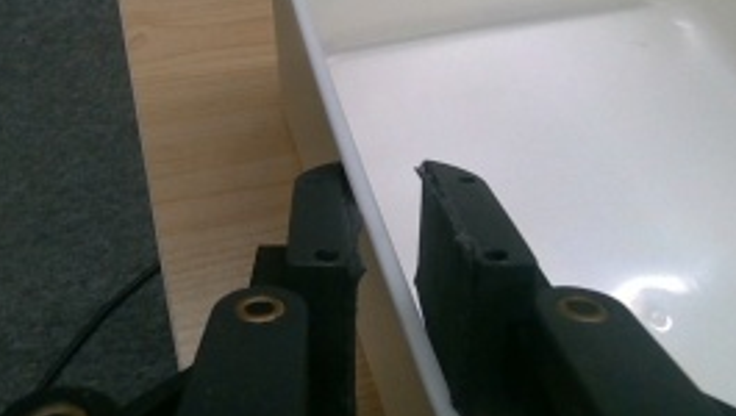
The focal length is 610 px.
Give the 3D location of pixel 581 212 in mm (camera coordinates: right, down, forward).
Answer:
(69, 1, 203)

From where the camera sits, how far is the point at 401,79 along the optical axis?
0.224 metres

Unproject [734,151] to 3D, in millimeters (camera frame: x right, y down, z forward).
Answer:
(128, -20, 219)

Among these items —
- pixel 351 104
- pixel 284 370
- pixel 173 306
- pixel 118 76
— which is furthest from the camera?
pixel 118 76

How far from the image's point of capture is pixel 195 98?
8.32 inches

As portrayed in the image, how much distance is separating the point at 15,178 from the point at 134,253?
0.215 m

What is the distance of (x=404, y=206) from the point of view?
0.198 meters

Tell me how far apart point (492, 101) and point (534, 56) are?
2.9 centimetres

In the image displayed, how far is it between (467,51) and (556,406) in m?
0.186

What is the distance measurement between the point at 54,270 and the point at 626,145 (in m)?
0.772

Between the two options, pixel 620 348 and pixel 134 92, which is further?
pixel 134 92

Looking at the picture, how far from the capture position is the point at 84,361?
73.9cm

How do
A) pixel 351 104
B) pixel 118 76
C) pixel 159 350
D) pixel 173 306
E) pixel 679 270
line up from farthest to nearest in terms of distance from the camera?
pixel 118 76 > pixel 159 350 > pixel 351 104 > pixel 679 270 > pixel 173 306

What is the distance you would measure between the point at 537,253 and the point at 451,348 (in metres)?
0.120

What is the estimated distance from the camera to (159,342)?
76.6cm

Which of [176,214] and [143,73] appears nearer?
[176,214]

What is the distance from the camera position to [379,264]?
0.276ft

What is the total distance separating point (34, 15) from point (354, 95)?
38.67 inches

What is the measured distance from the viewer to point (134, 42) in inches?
8.62

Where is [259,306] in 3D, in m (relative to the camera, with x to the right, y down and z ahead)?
(-0.013, 0.012, 0.072)

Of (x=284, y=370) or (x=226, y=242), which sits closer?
(x=284, y=370)

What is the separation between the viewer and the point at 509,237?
0.081 meters

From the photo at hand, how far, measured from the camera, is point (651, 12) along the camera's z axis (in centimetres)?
25.1
